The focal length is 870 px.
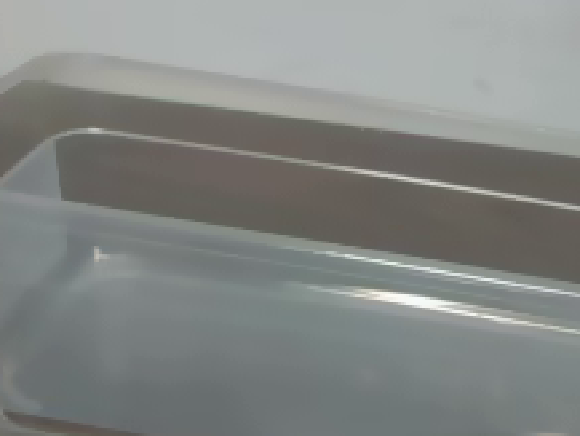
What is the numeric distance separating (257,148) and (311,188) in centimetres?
3.0

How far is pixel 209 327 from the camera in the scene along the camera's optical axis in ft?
0.96

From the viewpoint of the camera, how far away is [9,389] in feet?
1.09

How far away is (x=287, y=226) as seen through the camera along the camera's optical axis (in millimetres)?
417

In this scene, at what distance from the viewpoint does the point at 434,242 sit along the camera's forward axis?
40.0cm

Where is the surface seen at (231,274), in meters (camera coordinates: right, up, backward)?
(-0.017, -0.018, -0.278)

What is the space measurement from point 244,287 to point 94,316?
56 millimetres

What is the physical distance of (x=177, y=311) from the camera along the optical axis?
0.957 ft

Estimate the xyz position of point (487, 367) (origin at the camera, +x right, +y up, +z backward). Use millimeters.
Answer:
(65, -49, -276)

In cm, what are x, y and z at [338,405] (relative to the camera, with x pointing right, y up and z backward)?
(1.7, -6.5, -29.9)

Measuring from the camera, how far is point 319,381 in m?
0.29

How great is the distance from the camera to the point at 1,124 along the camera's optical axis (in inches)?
14.24

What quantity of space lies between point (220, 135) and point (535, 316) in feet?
0.64

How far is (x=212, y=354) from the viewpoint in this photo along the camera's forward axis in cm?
29.7

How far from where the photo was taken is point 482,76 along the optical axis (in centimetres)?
58.0
